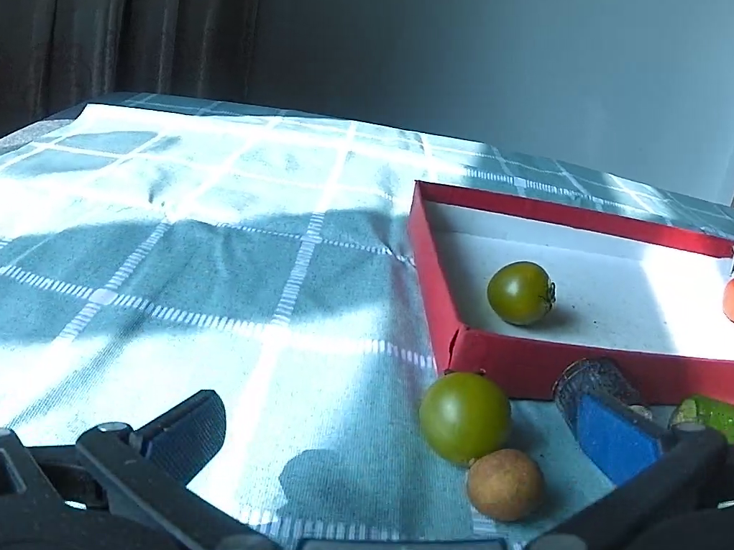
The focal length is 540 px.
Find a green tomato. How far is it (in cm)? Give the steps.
Pixel: (520, 292)
Edge pixels: (498, 270), (545, 316)
Span in pixels = √((545 - 498)² + (316 - 270)²) = 66 px
Actual span ≈ 3.6 cm
Depth = focal length × actual span / span in pixels = 540 × 3.6 / 66 = 29.5 cm
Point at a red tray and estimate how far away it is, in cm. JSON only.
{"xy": [514, 361], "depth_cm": 22.1}
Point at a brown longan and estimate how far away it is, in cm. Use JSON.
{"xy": [505, 485], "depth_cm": 16.3}
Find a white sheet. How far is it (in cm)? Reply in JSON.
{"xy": [203, 126], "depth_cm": 51.2}
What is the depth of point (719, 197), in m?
1.087
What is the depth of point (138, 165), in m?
0.388
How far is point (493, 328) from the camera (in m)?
0.283
